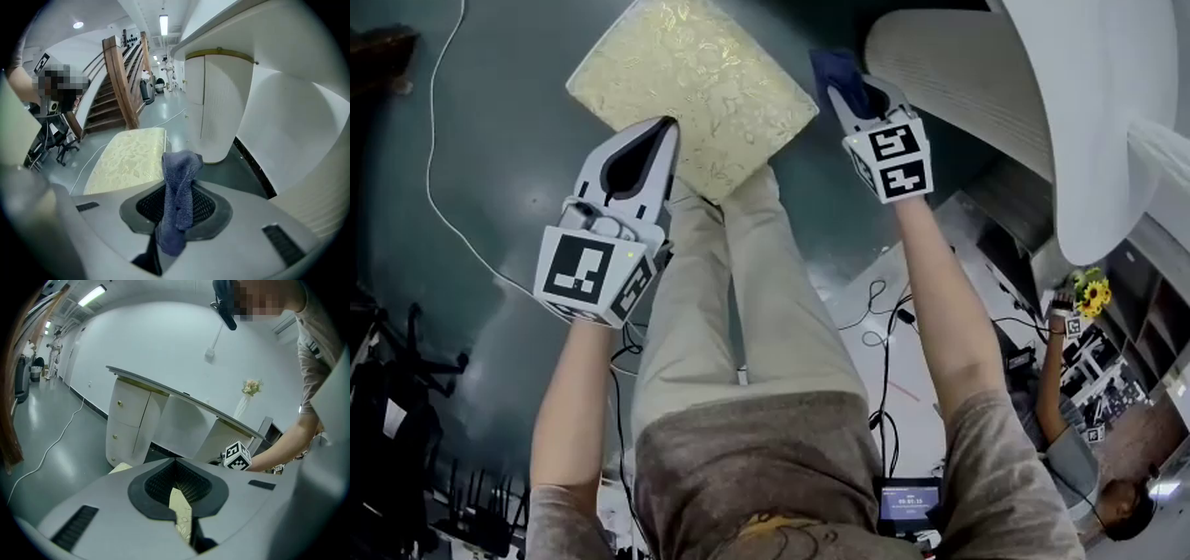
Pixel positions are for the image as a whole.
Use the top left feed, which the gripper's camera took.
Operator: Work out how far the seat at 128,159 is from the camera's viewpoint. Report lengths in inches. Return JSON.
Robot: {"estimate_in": 8.9}
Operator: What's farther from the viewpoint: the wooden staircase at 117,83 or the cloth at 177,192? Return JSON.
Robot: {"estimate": "wooden staircase"}
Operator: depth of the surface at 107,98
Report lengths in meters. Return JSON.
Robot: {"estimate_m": 1.494}
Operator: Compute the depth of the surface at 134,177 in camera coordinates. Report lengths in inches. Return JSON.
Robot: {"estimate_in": 7.2}
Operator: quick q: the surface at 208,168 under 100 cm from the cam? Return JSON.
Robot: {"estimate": true}
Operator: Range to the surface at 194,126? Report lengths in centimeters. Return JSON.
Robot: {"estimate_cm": 51.4}
